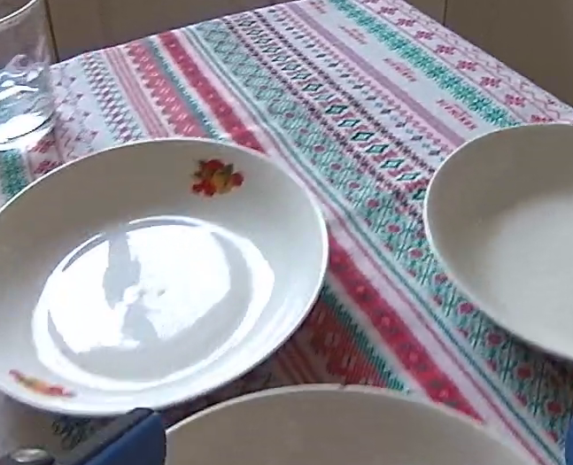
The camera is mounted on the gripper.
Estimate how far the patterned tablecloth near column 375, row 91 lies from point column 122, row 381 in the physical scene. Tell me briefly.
That's roughly 27.8 centimeters.
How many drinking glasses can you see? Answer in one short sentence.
There is one glass, partly in view at the left.
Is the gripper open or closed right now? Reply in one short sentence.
The gripper looks open, with its blue parts far apart at the bottom corners.
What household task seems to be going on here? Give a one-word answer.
Table-setting
